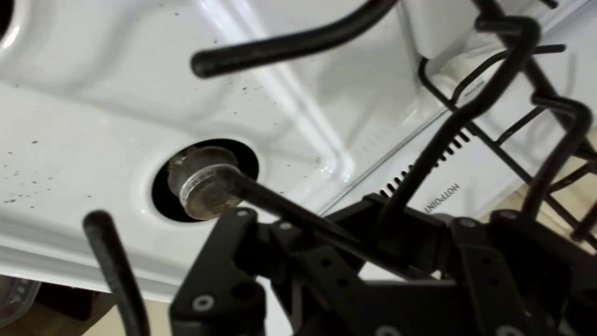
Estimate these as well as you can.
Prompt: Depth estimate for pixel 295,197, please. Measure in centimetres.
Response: 39.8 centimetres

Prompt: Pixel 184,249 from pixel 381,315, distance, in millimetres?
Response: 330 millimetres

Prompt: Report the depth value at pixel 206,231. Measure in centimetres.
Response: 36.5 centimetres

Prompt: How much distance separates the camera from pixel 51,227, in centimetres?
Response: 27.5 centimetres

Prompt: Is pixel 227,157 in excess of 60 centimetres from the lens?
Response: no

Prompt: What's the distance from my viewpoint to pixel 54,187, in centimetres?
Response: 25.5 centimetres

